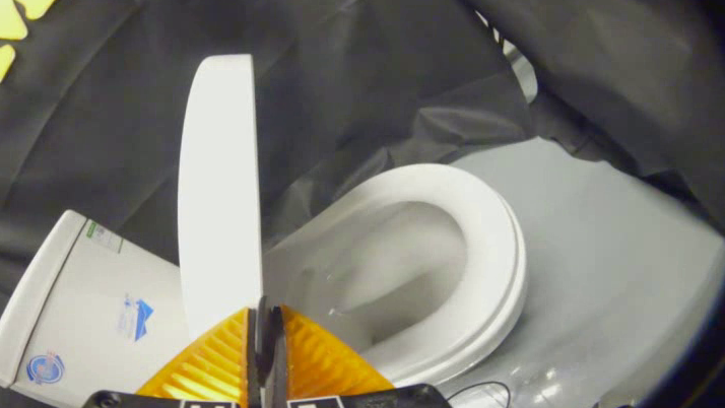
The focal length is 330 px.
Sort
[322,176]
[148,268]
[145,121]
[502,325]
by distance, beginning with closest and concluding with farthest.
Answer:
[502,325]
[148,268]
[145,121]
[322,176]

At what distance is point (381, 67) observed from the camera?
2.905 ft

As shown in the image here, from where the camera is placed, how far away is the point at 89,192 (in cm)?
73.9

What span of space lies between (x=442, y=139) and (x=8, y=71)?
4.465ft

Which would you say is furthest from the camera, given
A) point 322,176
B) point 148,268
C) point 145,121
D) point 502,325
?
point 322,176

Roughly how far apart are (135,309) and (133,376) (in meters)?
0.130

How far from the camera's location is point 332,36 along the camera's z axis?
79.1cm

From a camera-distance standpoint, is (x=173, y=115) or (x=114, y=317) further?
(x=173, y=115)

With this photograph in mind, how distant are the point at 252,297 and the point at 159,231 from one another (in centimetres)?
101.6

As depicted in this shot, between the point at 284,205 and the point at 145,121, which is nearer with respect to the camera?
the point at 145,121

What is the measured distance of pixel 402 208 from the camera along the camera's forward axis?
43.8cm

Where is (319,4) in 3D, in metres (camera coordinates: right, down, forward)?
(-0.073, -0.610, 0.721)

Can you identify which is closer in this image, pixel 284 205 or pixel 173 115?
pixel 173 115

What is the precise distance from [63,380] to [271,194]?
90.0 centimetres

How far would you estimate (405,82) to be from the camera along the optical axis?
0.929 m

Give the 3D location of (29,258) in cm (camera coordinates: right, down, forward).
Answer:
(-118.8, 28.2, 72.0)

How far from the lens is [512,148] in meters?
0.934

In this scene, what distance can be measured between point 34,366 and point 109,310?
0.170m

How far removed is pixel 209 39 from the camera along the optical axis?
668mm

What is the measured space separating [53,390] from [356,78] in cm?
102.6

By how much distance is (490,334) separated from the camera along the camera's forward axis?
28.6cm

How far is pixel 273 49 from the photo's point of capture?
0.759 meters

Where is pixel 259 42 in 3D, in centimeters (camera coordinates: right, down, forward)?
(-24.4, -49.0, 73.1)
